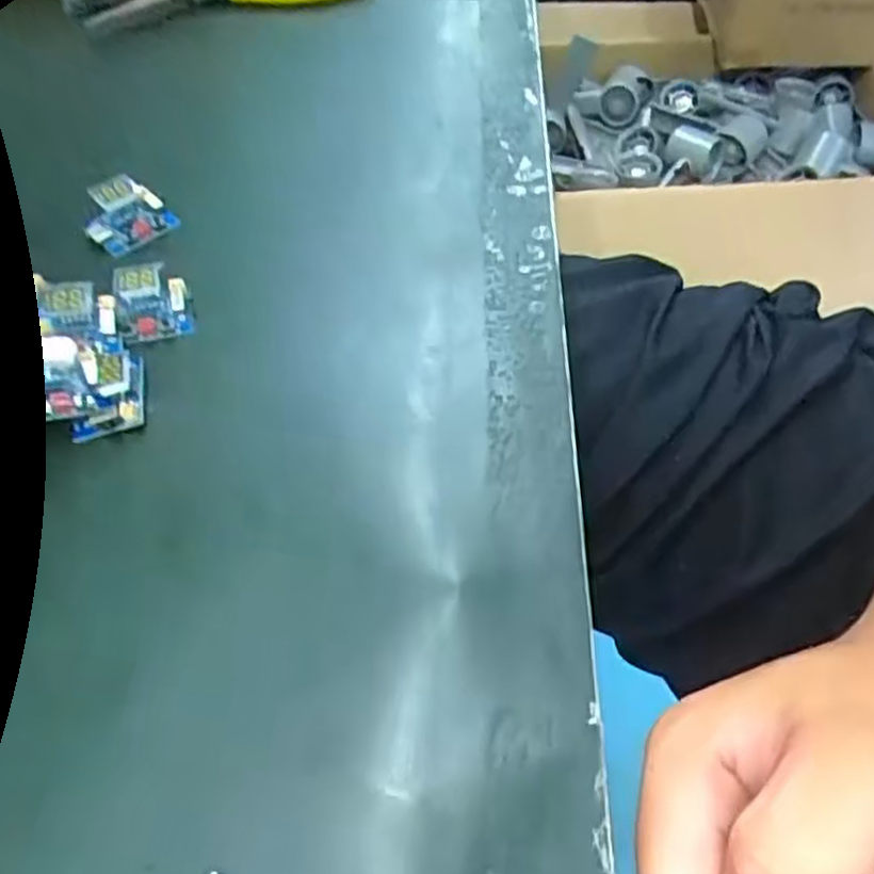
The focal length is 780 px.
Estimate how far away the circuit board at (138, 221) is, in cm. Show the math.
Opposite edges: (87, 239), (159, 196)
Actual size ≈ 3.2 cm
Apparent size = √((159 − 87)² + (239 − 196)²) = 84 px
Distance from the camera = focal length × actual size / apparent size = 780 × 3.2 / 84 = 29.7 cm
